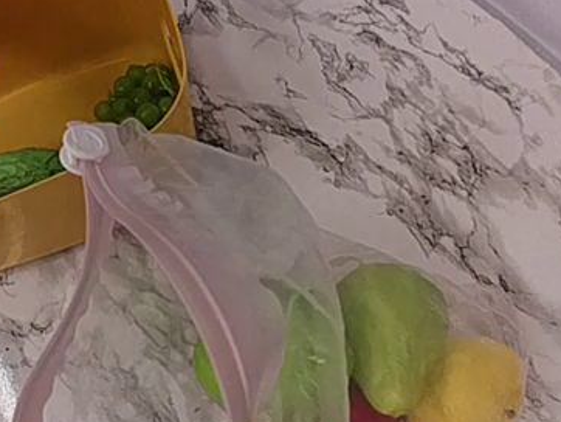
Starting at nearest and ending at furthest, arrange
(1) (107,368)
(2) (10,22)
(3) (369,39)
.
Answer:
(1) (107,368)
(2) (10,22)
(3) (369,39)

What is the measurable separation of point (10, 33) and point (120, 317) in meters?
0.271

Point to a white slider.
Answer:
(84, 146)

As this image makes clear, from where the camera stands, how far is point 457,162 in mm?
411

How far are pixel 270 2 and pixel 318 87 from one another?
4.63 inches

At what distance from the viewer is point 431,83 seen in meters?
0.444

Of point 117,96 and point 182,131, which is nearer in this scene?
point 182,131

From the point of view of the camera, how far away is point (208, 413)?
349mm

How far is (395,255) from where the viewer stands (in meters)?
0.383

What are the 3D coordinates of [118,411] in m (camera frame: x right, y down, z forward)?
(-0.112, 0.144, 0.351)

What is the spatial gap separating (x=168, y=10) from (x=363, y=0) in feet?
0.711

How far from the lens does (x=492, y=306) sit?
36.2 centimetres

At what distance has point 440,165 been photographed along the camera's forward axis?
16.20 inches

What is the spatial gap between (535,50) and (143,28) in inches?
14.61

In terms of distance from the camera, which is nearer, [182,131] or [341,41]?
[182,131]

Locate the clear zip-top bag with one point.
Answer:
(200,332)

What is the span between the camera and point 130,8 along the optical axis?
0.433 metres

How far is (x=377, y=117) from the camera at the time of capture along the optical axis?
434mm

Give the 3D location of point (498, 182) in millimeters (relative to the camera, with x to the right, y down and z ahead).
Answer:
(173, -21, 402)
